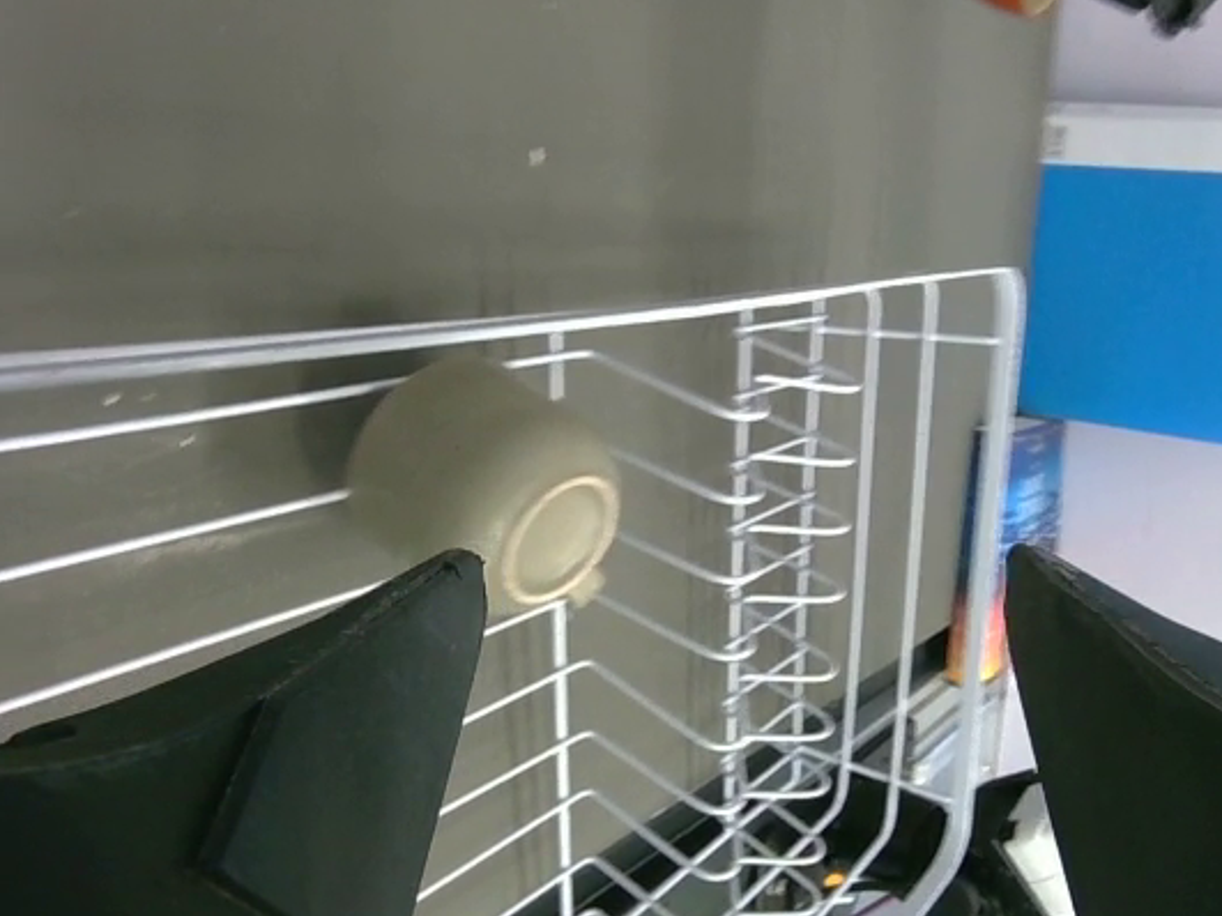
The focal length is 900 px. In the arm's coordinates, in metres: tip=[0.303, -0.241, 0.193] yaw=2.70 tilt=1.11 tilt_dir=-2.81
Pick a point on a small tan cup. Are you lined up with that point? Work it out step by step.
Small tan cup: pixel (459, 486)
Spot straight below the gripper: (237, 453)
Error right in the picture ≈ 0.022 m
Error up in the picture ≈ -0.005 m
Picture right, in the arm's axes = (cos(yaw), sin(yaw)) = (cos(2.70), sin(2.70)) = (-0.904, 0.427)
Picture up, in the arm's axes = (-sin(yaw), cos(yaw)) = (-0.427, -0.904)
Move = error right × picture right + error up × picture up = 0.022 × (-0.904, 0.427) + (-0.005) × (-0.427, -0.904) = (-0.018, 0.014) m
Goal = tip + move = (0.303, -0.241) + (-0.018, 0.014) = (0.285, -0.227) m
Distance to move = √((-0.018)² + 0.014²) = 0.023 m
Lined up (within 0.02 m)? 0.023 ≥ 0.02, so no
